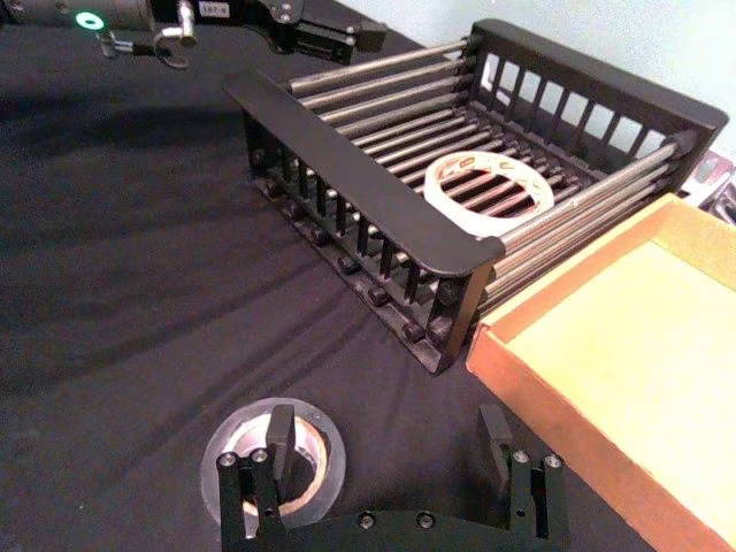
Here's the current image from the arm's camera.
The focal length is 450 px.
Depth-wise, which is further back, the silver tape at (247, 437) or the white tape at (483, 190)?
the white tape
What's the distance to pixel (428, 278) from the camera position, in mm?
about 287 mm
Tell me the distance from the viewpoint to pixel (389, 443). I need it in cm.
about 22.1 cm
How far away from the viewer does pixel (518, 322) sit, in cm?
about 25.3 cm
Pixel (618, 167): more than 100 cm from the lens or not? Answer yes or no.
no
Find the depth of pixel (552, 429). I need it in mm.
about 216 mm
